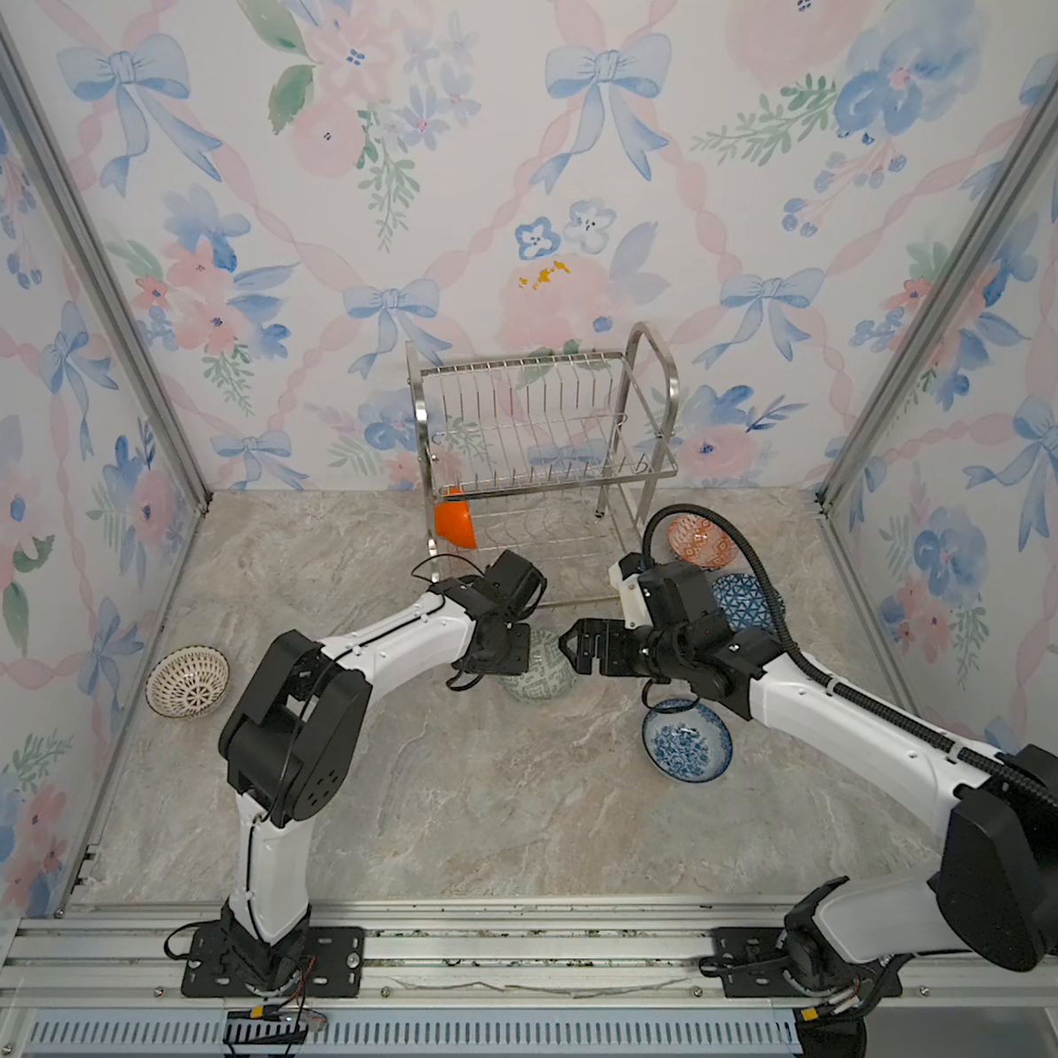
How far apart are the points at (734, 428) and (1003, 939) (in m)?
0.86
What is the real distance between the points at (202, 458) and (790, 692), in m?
1.04
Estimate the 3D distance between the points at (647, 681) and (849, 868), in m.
0.38
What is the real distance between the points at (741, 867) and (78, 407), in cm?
106.3
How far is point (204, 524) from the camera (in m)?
1.22
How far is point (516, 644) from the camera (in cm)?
86.2
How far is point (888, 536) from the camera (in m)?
1.09
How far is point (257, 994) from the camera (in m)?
0.73
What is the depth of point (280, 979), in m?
0.67
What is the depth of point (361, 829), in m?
0.85
